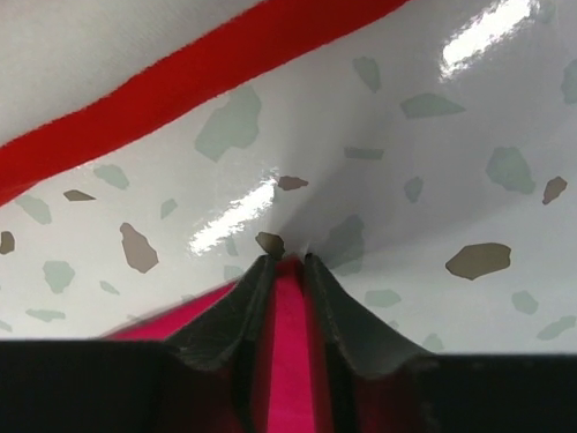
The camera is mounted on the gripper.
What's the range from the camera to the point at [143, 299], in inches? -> It's roughly 7 in from the lens.
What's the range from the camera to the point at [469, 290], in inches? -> It's roughly 6 in from the lens.
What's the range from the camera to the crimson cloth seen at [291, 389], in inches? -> It's roughly 8 in from the lens.
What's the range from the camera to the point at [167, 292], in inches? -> It's roughly 7 in from the lens.
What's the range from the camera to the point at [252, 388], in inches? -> It's roughly 3 in from the lens.
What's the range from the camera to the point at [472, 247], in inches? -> It's roughly 5 in from the lens.
